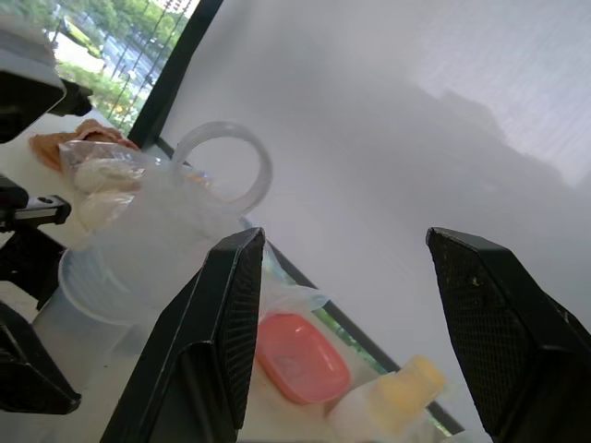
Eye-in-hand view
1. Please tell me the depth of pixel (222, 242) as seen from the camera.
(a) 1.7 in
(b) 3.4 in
b
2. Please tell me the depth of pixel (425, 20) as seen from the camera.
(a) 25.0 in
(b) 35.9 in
a
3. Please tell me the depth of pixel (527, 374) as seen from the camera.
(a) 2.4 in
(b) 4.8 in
a
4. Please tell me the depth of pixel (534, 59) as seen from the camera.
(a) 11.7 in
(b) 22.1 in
b
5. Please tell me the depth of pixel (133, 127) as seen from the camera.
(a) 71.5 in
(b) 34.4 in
b
